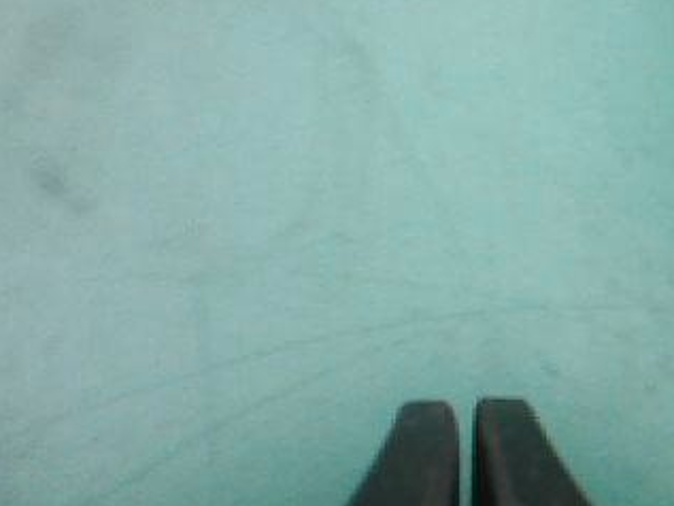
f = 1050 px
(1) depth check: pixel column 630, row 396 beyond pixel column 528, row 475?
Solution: Yes
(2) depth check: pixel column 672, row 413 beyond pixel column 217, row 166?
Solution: Yes
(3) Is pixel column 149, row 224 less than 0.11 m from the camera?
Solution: No
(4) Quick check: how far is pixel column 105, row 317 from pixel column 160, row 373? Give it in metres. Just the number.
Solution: 0.018
